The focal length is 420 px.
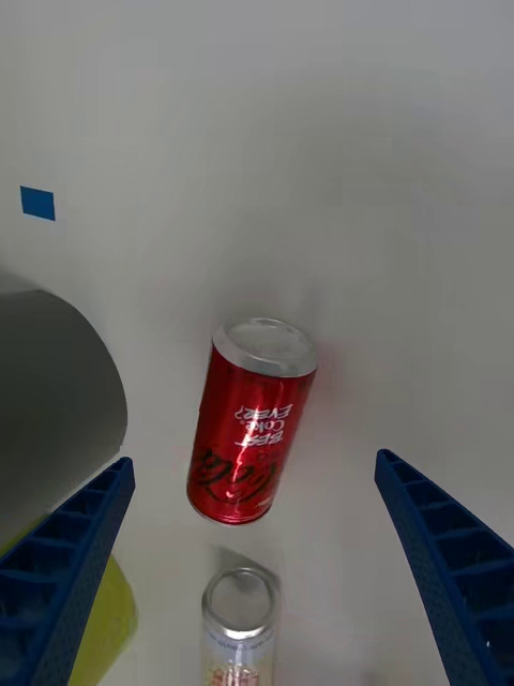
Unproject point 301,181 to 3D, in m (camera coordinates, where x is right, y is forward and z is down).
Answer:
(0.022, 0.199, -0.077)

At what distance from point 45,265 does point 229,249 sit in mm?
173

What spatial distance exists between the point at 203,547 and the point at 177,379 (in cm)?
14.1

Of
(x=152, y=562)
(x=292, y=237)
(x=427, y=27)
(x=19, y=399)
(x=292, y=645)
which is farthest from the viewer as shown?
(x=152, y=562)

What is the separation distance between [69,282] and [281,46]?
216 millimetres

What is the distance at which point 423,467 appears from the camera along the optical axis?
21.1cm

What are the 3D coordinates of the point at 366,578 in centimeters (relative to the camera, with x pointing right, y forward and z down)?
(6.7, 25.2, 14.2)

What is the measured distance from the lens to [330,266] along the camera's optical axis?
0.204 m

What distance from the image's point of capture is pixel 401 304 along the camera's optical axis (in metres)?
0.193

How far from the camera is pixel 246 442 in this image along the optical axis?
7.83 inches

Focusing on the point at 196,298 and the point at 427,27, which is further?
the point at 196,298

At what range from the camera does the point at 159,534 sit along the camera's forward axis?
354 millimetres

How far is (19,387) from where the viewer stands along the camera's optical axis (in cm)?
25.5

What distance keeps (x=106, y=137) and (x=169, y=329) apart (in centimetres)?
12.2

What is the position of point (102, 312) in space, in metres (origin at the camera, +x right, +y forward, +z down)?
(-0.111, 0.303, -0.023)

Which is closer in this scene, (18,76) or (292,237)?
(292,237)

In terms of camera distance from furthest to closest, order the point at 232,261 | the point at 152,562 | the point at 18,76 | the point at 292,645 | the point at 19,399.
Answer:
the point at 152,562
the point at 292,645
the point at 18,76
the point at 19,399
the point at 232,261

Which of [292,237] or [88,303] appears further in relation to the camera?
[88,303]

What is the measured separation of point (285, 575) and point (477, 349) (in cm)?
20.4

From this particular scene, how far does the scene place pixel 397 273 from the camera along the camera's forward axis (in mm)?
189

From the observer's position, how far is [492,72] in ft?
0.494

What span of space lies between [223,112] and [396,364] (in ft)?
0.497

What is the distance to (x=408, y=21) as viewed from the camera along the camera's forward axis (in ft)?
0.520
